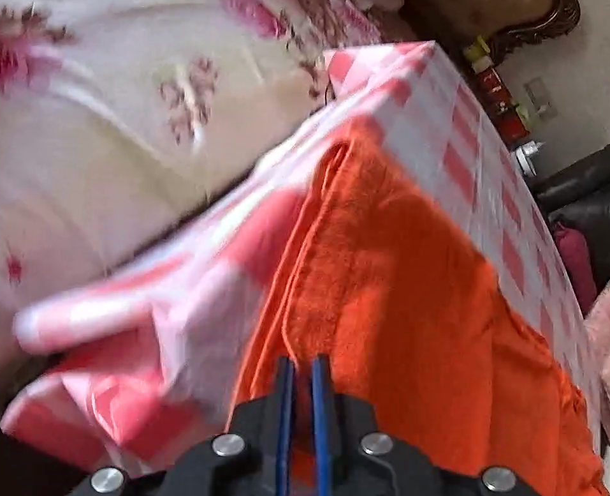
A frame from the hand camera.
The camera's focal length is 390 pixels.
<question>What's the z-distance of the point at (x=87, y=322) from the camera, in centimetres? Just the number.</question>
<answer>16.2</answer>
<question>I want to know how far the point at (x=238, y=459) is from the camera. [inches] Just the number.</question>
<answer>2.9</answer>
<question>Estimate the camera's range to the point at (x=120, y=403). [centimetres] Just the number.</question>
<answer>13.8</answer>
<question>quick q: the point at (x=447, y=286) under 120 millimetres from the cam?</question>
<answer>nope</answer>
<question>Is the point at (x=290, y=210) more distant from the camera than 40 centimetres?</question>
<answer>nope</answer>
